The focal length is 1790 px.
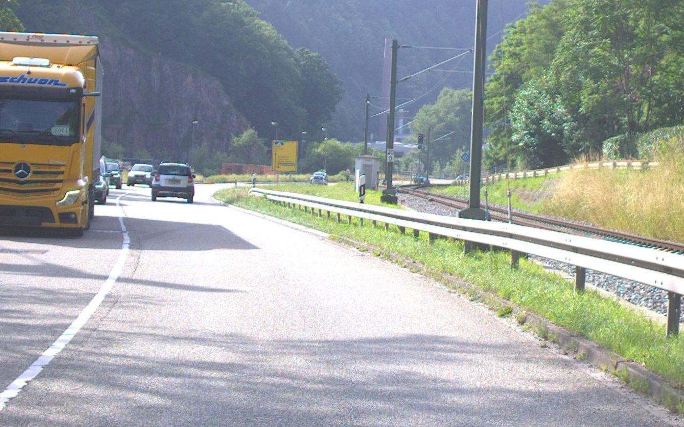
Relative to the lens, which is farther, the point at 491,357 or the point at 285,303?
the point at 285,303

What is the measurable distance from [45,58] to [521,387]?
25.7 m

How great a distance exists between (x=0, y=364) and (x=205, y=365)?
154cm

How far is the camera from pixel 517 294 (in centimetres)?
1954

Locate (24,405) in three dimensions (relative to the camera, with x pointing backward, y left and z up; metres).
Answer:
(-11.24, 1.98, -1.19)

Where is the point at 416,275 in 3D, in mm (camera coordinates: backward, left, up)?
(-25092, -1036, -859)

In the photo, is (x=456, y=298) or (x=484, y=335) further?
(x=456, y=298)

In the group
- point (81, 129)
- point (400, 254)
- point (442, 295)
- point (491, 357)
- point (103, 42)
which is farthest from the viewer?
point (103, 42)

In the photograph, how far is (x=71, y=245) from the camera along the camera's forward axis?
101 ft

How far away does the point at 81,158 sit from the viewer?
3553cm

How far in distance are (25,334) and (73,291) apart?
4941 millimetres

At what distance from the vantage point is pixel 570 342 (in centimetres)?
1545

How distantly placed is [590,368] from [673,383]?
1798 mm

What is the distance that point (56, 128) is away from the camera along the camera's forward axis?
35.4 meters

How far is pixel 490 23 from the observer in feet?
114

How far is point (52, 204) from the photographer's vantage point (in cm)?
3556

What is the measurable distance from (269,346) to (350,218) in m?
27.3

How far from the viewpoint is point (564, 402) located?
38.7 feet

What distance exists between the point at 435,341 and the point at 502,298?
4038mm

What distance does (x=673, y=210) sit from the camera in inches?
1813

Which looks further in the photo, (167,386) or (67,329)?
(67,329)

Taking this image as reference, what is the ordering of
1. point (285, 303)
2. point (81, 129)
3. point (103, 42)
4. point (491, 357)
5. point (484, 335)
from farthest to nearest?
point (103, 42)
point (81, 129)
point (285, 303)
point (484, 335)
point (491, 357)

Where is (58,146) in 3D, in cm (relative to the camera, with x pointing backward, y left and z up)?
(-3541, 558, 131)
